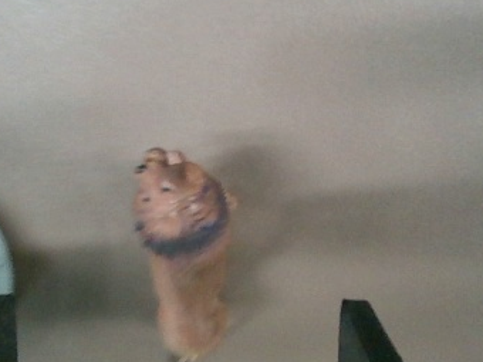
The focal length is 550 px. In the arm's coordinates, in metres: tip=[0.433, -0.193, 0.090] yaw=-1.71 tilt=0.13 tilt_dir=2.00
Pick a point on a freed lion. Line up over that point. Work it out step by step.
Freed lion: at (182, 253)
Going straight down, the gripper lands at: (199, 268)
Offset right in the picture ~ -0.005 m
Offset up in the picture ~ 0.010 m
Picture right, in the arm's axes = (cos(yaw), sin(yaw)) = (cos(-1.71), sin(-1.71)) = (-0.139, -0.990)
Picture up, in the arm's axes = (-sin(yaw), cos(yaw)) = (0.990, -0.139)
Move = offset right * picture right + offset up * picture up = -0.005 * (-0.139, -0.990) + 0.010 * (0.990, -0.139) = (0.011, 0.004) m
Goal = tip + move = (0.433, -0.193) + (0.011, 0.004) = (0.444, -0.189) m
Length of the move = sqrt(0.011**2 + 0.004**2) = 0.012 m
Lined up to begin with (within 0.02 m)? 0.012 < 0.02, so yes
